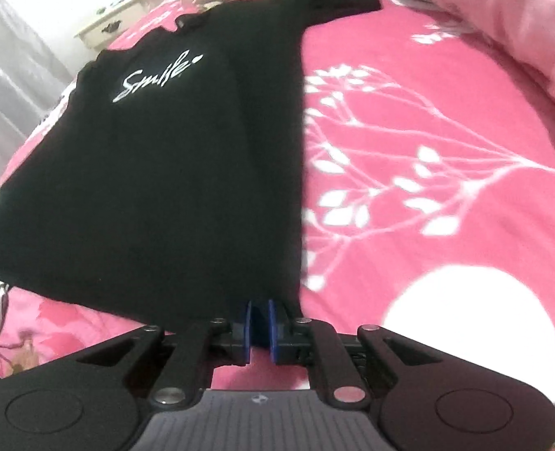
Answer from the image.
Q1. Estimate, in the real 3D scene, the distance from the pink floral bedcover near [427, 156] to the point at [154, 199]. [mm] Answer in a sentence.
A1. Between the pink floral bedcover near [427, 156] and the point at [154, 199], the distance is 205 millimetres.

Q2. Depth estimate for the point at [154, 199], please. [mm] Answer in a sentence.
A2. The depth of the point at [154, 199] is 235 millimetres.

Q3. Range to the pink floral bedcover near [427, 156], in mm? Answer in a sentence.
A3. The depth at the pink floral bedcover near [427, 156] is 175 millimetres.

